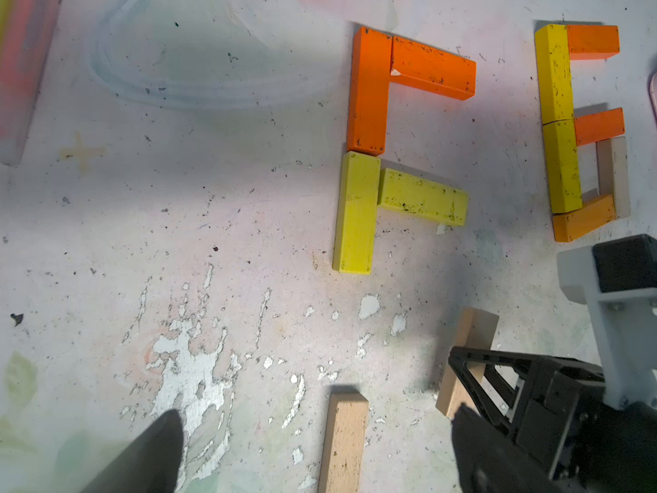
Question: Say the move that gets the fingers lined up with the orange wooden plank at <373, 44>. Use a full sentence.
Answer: Aligning the claw with the orange wooden plank at <373, 44> in the gripper frame takes 44 millimeters to the right and 108 millimeters up.

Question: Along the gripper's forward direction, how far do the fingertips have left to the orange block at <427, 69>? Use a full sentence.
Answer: Projected onto the approach axis, the distance from the fingertips to the orange block at <427, 69> comes to 231 millimeters.

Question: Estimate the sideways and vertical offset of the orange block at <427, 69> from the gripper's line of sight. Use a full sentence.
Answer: Aiming the tool tip at the orange block at <427, 69> without moving forward requires 94 millimeters to the right and 92 millimeters up.

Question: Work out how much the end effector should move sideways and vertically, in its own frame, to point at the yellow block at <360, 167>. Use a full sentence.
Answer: The gripper should go 34 millimeters to the right and 27 millimeters up.

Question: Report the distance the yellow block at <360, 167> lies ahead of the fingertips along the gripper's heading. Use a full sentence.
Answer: The along-axis distance from the fingertips to the yellow block at <360, 167> works out to 176 millimeters.

